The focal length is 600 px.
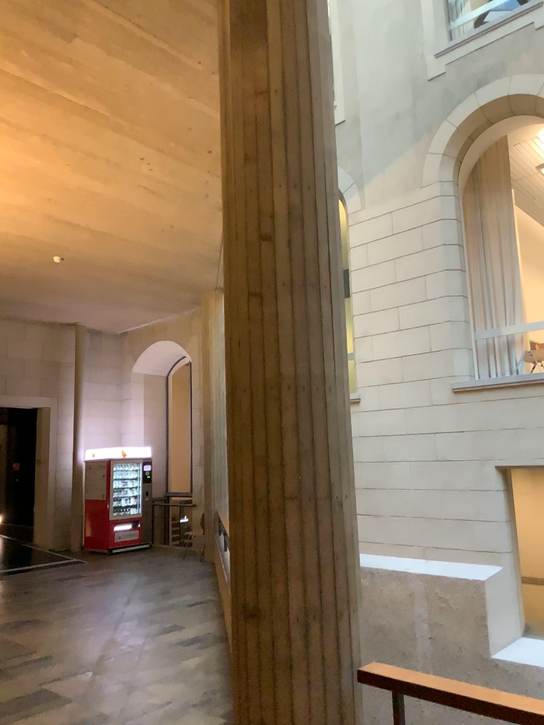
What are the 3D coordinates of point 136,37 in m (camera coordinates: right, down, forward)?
(-0.99, -2.33, 4.41)

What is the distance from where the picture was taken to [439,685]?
1996mm

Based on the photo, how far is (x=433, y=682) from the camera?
6.63ft

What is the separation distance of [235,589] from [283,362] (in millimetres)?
918

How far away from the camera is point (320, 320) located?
8.11 feet

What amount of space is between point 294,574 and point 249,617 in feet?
0.86

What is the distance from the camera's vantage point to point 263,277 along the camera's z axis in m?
2.50

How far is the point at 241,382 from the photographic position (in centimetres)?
245

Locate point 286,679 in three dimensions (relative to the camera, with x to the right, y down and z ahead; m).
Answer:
(0.06, 1.19, 2.21)

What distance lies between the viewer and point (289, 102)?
2.62 m

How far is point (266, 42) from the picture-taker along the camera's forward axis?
2.66 meters

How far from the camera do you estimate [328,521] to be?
2.32 metres

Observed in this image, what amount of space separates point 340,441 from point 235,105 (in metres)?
1.55

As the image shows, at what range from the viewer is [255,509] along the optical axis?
93.8 inches

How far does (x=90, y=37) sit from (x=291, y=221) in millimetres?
2846

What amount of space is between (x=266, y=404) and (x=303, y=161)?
3.49 feet

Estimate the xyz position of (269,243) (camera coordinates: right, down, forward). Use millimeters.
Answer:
(-7, -463, 2508)
